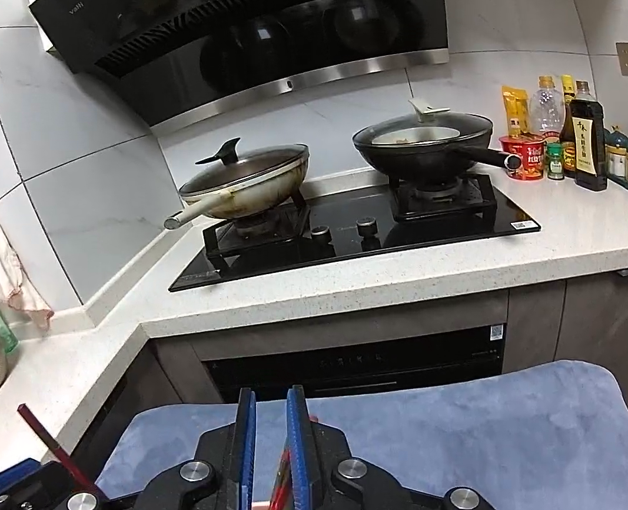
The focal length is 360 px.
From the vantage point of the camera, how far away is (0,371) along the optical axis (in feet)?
1.79

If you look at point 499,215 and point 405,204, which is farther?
point 405,204

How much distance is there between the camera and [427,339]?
1.993ft

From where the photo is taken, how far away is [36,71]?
0.58 meters

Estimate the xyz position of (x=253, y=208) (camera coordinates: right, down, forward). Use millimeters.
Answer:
(-126, -101, 771)

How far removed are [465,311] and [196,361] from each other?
0.52 m

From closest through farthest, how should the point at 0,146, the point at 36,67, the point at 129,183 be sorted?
1. the point at 0,146
2. the point at 36,67
3. the point at 129,183

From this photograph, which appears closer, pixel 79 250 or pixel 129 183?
pixel 79 250

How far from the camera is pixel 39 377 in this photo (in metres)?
0.54

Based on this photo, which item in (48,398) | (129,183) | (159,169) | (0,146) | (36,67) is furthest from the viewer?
(159,169)

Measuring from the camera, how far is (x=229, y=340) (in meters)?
0.65

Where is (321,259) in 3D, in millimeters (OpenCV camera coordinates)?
(14, 8, 672)

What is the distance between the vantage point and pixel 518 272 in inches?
20.36

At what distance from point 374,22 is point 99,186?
79.0 centimetres

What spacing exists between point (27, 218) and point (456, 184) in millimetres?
918

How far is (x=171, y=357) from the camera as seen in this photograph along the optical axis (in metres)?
0.69

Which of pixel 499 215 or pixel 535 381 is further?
pixel 499 215

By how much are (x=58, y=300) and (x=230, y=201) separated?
0.45 metres

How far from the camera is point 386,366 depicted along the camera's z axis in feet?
2.11

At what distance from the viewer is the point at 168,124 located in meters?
0.99

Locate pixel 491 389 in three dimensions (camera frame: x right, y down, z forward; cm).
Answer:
(21.8, 15.1, 38.1)

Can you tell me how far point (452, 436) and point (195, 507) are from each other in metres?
0.36

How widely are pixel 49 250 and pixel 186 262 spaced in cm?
34.9
